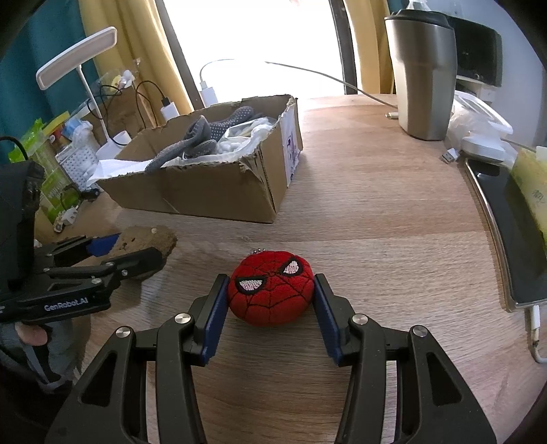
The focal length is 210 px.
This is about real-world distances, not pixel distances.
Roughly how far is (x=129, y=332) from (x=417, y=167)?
25.4 centimetres

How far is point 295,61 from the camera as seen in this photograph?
3.044 feet

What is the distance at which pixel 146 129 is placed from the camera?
0.280m

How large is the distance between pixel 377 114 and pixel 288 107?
197 mm

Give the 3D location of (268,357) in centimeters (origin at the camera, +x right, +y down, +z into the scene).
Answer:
(-0.1, 7.9, 10.6)

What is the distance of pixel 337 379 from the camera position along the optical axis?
87mm

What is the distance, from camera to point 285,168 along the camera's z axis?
0.579 feet

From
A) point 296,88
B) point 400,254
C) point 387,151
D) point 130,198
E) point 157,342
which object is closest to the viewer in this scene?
point 157,342

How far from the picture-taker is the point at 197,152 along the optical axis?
15.4cm

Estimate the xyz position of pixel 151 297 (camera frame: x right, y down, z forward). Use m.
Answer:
(-0.102, 0.064, 0.153)

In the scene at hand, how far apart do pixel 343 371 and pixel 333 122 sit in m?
0.297

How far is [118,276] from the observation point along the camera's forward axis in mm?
122

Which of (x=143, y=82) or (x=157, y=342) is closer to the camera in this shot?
(x=157, y=342)

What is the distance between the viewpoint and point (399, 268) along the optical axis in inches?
4.67

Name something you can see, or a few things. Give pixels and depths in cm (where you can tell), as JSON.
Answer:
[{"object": "dark tablet", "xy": [513, 232]}, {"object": "steel tumbler", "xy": [424, 75]}, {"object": "box", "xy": [205, 191], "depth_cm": 15.7}, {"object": "red spider-mask plush", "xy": [272, 294], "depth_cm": 10.1}, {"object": "white desk lamp", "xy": [75, 58]}]

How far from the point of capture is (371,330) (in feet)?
0.221

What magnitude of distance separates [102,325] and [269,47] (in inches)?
51.24

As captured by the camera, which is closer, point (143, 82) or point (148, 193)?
point (148, 193)
